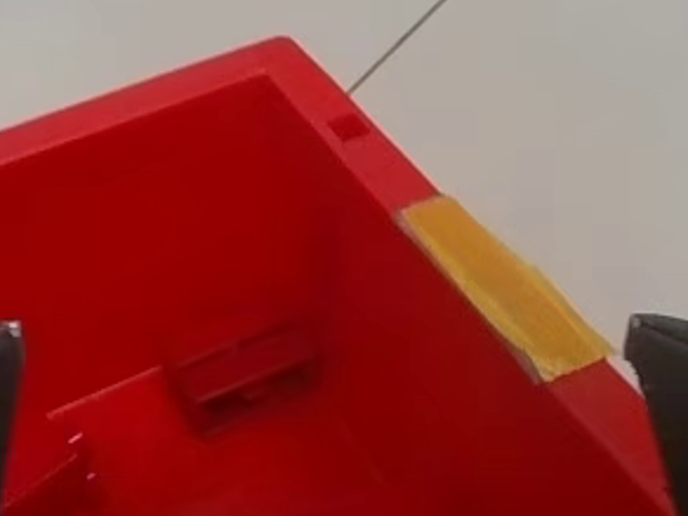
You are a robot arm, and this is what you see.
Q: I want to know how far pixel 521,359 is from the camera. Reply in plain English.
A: It's roughly 13.6 centimeters from the lens.
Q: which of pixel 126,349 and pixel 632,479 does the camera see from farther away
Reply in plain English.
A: Pixel 126,349.
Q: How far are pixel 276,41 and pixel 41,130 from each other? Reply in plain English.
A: It comes to 5.2 centimeters.
